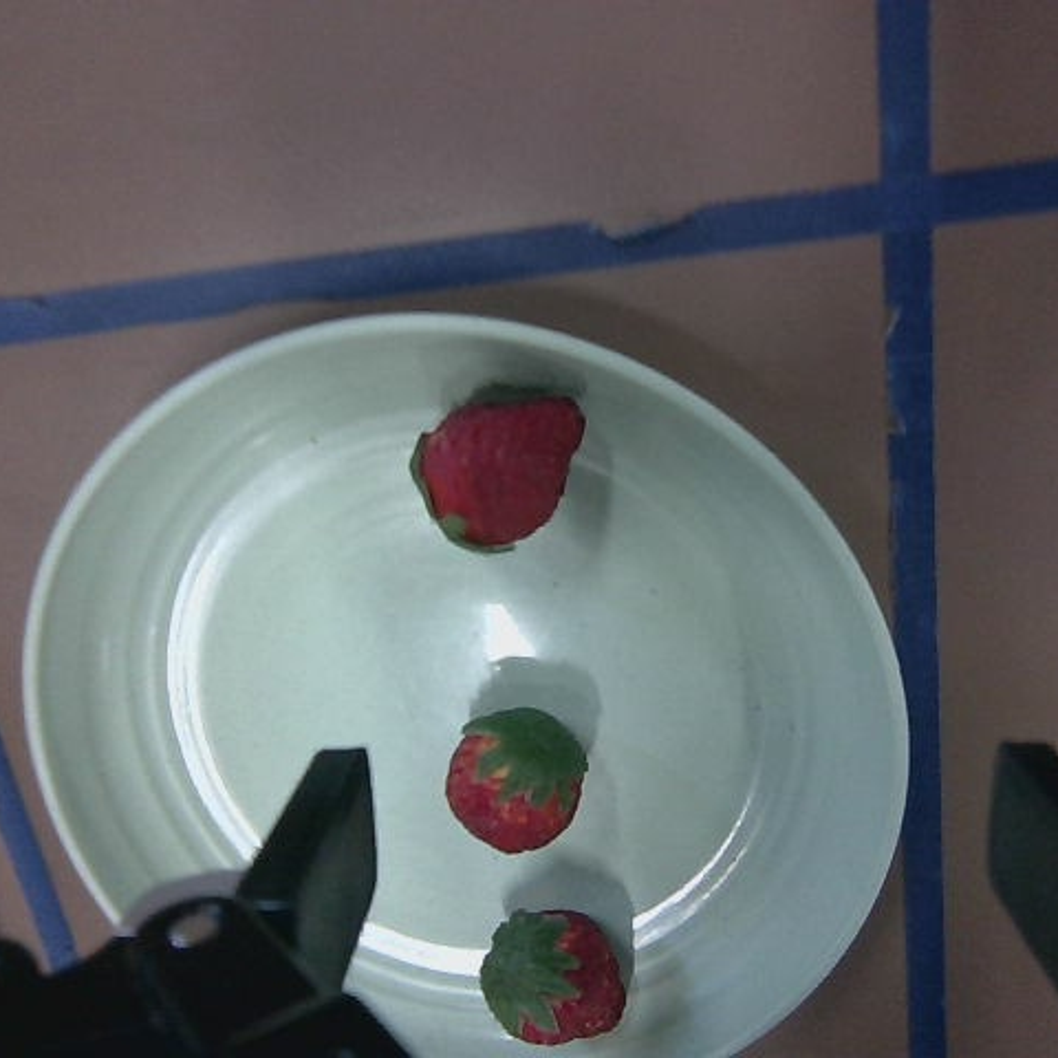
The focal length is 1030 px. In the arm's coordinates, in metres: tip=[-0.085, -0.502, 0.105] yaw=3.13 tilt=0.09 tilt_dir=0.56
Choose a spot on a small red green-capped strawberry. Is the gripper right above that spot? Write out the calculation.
Small red green-capped strawberry: at (516, 770)
Where the gripper would land: (688, 616)
Gap right in the image ≈ -0.037 m
Gap up in the image ≈ -0.029 m
Image right, in the arm's axes = (cos(yaw), sin(yaw)) = (cos(3.13), sin(3.13)) = (-1.000, 0.012)
Image up, in the arm's axes = (-sin(yaw), cos(yaw)) = (-0.012, -1.000)
Move = gap right × image right + gap up × image up = -0.037 × (-1.000, 0.012) + (-0.029) × (-0.012, -1.000) = (0.037, 0.029) m
Goal = tip + move = (-0.085, -0.502) + (0.037, 0.029) = (-0.048, -0.473) m
Distance to move = √(0.037² + 0.029²) = 0.047 m
Lined up (within 0.02 m)? 0.047 ≥ 0.02, so no
